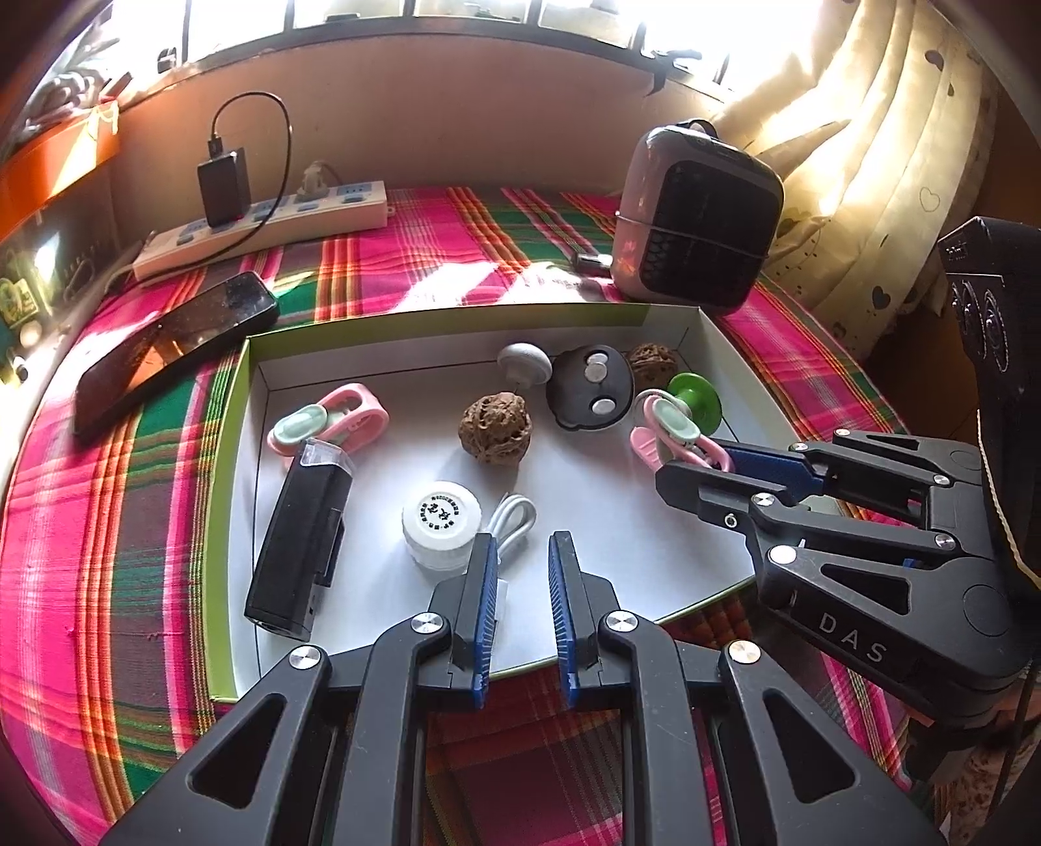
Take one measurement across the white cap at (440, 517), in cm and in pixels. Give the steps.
Physical size ≈ 3.1 cm
Edge pixels: (424, 567), (452, 483)
Apparent size = sqrt((452 - 424)^2 + (567 - 483)^2) = 89 px
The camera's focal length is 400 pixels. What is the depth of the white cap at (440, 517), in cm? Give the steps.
Depth = focal length * physical size / apparent size = 400 * 3.1 / 89 = 13.9 cm
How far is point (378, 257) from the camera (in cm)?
26.1
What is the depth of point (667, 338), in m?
0.223
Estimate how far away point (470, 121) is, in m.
0.349
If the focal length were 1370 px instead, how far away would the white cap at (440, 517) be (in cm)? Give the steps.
Depth = focal length * physical size / apparent size = 1370 * 3.1 / 89 = 47.7 cm
